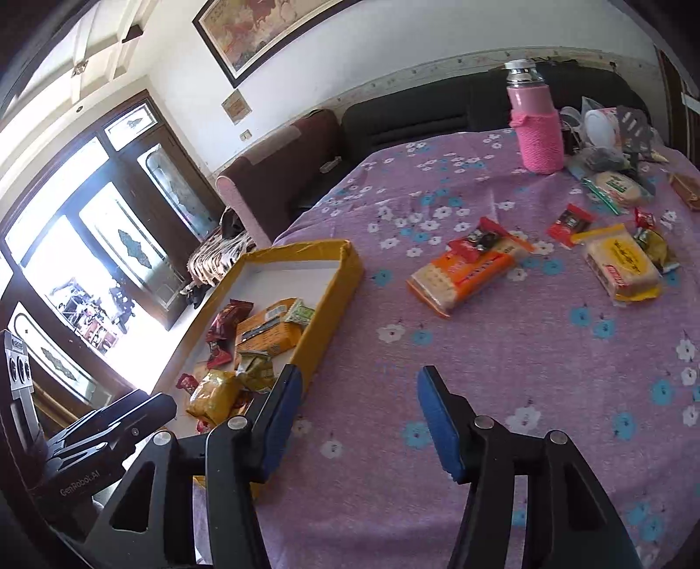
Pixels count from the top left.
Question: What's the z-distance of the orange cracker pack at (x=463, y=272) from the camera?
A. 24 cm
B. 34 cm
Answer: A

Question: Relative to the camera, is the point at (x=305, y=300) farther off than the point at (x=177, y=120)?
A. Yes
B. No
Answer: B

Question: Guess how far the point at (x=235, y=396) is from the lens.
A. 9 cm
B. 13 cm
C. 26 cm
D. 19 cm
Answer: C

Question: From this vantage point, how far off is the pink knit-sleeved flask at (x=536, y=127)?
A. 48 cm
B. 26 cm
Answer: B

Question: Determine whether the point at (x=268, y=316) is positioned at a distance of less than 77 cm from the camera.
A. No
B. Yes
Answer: B

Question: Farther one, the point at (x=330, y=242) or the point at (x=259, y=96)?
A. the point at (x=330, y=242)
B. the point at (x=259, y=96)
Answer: B

